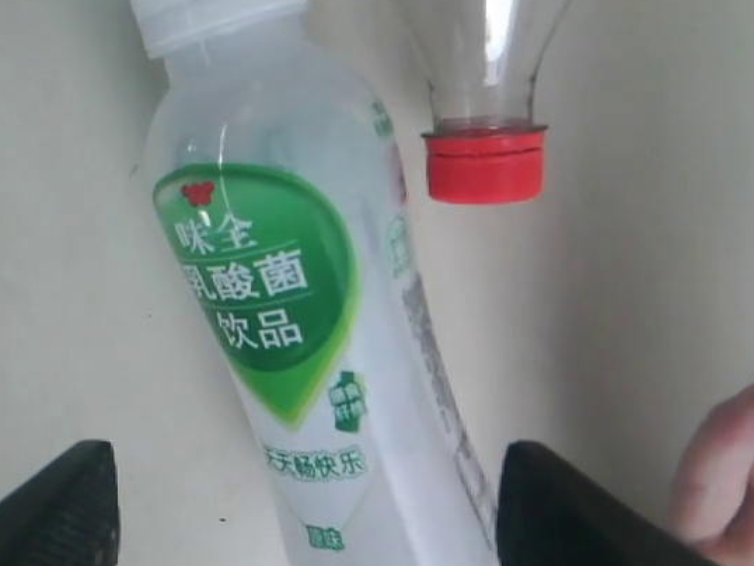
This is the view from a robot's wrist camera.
how much left or right till im lined up with the green label @ (259, 241)
Tell me briefly.
=> Roughly 0.009 meters to the left for the green label @ (259, 241).
In gripper-forward terms, how far away is the green label @ (259, 241) from the tips? Tell me briefly.
=> Estimated 0.046 meters.
remaining end effector advance to the bottle @ (272, 164)? Tell me briefly.
=> 0.048 meters.
Which direction and how far sideways to align the fingertips with the bottle @ (272, 164)? Tell me briefly.
=> Roughly 0.006 meters to the left.
Operator here: in the gripper camera, should I jog up or down to aim at the green label @ (259, 241)? Tell me briefly.
=> Looks like up.
